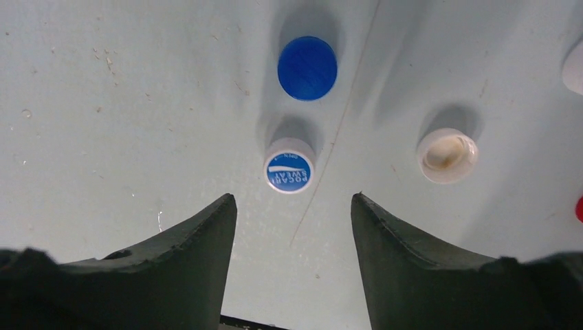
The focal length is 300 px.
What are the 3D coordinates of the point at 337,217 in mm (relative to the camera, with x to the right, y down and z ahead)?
(29, 35, 197)

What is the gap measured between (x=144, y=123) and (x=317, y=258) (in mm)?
147

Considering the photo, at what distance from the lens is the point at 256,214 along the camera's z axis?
0.198 m

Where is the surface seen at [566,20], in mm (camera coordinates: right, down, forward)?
(128, -68, 138)

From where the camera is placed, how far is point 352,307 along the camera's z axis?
0.239m

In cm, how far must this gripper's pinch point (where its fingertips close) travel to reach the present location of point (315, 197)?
4.4

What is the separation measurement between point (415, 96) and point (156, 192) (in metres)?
0.169

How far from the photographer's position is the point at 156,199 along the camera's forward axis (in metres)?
0.196

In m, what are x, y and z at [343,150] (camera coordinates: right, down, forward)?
(0.029, -0.009, 0.174)

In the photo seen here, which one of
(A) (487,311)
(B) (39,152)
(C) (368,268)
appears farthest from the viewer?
(B) (39,152)

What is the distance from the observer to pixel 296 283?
0.228 m

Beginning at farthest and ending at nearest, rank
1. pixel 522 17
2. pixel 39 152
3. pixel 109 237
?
pixel 109 237 → pixel 39 152 → pixel 522 17

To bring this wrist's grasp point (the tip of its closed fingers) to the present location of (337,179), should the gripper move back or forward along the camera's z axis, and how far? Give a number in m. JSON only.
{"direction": "forward", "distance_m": 0.034}

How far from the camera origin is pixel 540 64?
148mm

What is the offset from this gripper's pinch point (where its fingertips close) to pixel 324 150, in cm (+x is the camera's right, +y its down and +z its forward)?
(1.8, -2.6, 2.6)

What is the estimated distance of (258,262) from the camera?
220mm

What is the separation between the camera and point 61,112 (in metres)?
0.170

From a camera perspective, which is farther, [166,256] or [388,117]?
[388,117]

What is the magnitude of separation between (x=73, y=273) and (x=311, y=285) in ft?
0.680

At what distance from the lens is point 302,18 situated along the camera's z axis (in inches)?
5.61

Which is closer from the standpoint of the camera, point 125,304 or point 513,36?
point 125,304

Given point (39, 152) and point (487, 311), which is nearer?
point (487, 311)

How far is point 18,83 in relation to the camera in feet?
0.534

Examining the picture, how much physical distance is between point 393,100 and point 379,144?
2.6 cm

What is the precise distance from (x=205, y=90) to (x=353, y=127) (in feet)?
0.277

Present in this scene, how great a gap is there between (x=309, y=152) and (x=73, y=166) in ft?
0.494

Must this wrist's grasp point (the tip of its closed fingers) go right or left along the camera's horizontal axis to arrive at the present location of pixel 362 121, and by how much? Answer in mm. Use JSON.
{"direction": "right", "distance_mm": 39}
